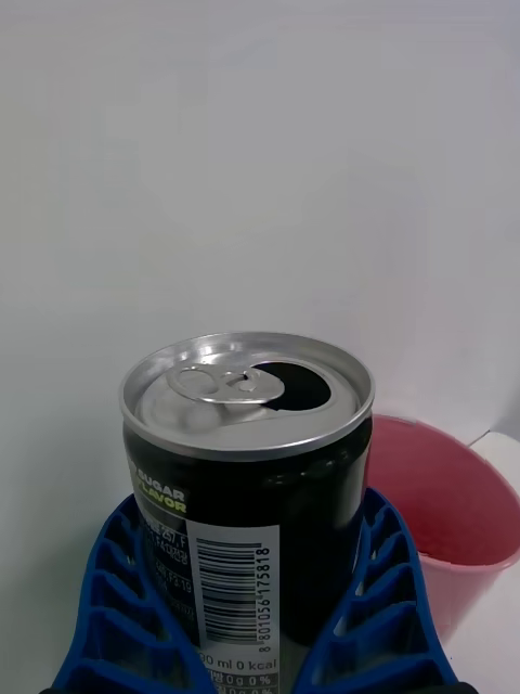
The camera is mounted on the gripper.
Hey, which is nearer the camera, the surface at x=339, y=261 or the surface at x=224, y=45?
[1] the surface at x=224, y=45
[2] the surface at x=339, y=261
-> 1
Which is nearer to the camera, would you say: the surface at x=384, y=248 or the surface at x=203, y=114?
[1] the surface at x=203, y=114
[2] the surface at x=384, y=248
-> 1
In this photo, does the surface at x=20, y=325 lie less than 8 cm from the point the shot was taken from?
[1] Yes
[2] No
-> 2
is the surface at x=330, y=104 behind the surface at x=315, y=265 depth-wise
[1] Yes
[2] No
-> 2
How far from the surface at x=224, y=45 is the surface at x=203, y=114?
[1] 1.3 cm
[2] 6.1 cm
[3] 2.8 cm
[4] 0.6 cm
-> 3
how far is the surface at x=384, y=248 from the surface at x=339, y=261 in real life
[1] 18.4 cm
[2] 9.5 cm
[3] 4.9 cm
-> 3
